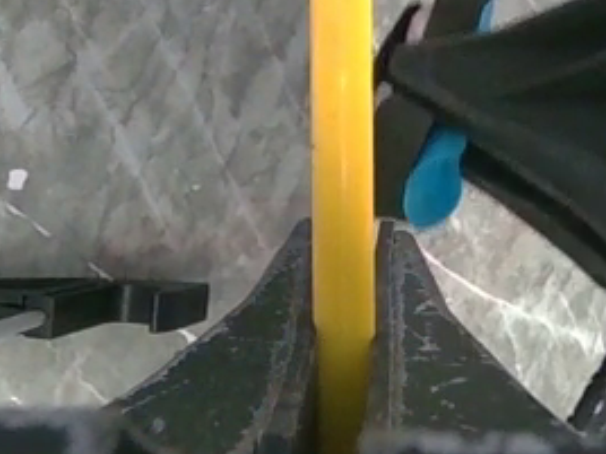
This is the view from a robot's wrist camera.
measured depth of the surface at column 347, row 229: 108 mm.
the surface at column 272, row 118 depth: 365 mm.
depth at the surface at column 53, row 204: 337 mm.
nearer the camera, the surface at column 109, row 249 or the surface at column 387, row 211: The surface at column 387, row 211.
